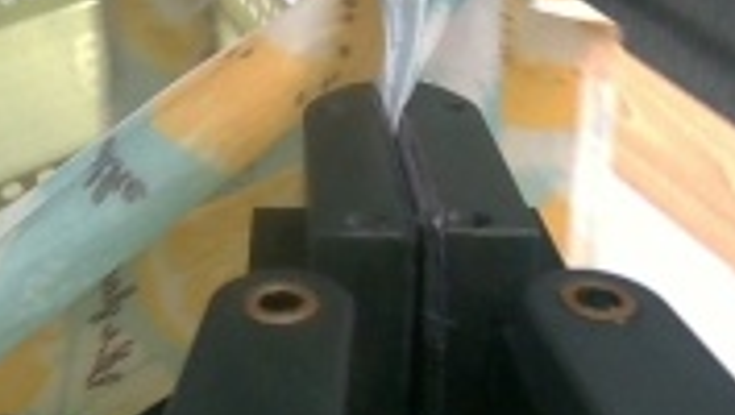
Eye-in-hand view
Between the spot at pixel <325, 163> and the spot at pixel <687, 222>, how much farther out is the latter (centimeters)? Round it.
39
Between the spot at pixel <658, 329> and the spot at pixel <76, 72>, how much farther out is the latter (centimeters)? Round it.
43
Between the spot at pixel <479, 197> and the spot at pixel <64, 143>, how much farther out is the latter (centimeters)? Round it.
39
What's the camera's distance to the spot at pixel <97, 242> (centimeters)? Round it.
12
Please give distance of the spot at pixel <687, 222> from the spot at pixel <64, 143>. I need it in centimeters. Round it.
33
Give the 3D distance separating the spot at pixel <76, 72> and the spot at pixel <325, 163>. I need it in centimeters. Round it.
45
